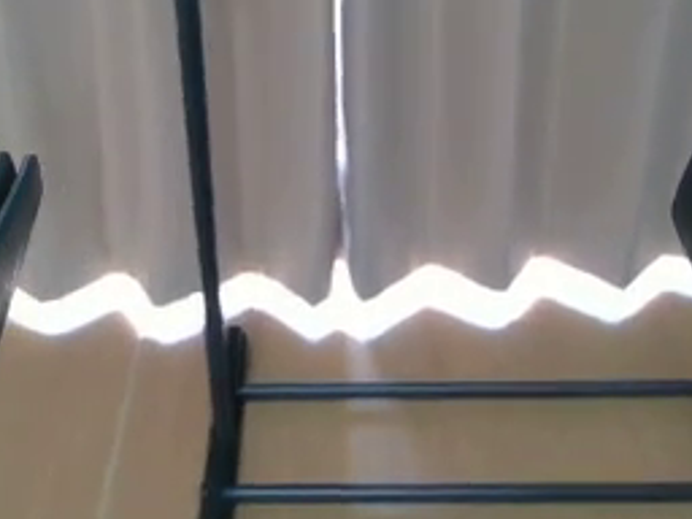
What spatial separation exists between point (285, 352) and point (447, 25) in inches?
18.70

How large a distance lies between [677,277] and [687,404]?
0.221 metres

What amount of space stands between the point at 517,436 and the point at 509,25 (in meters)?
0.483

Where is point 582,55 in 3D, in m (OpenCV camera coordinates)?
(0.283, -0.251, 1.086)

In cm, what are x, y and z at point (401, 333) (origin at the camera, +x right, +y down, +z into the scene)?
(7.1, 9.8, 123.1)

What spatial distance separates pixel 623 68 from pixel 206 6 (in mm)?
506

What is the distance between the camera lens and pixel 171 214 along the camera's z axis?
3.855 ft

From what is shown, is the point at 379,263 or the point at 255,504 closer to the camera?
the point at 255,504

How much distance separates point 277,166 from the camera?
1.160 metres

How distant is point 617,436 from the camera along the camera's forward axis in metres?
1.079

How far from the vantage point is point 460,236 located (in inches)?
48.30

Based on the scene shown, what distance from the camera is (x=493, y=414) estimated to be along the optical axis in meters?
1.106

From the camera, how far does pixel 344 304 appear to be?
1.255 m

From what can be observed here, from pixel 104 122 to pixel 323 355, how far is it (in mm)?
420

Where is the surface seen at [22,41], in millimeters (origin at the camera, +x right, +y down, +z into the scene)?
(-393, -265, 1036)

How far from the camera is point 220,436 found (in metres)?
1.016

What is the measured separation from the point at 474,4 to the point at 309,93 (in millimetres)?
222

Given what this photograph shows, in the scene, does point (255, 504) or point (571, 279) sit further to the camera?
point (571, 279)

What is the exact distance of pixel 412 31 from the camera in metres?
1.061

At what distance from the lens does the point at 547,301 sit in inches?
50.14
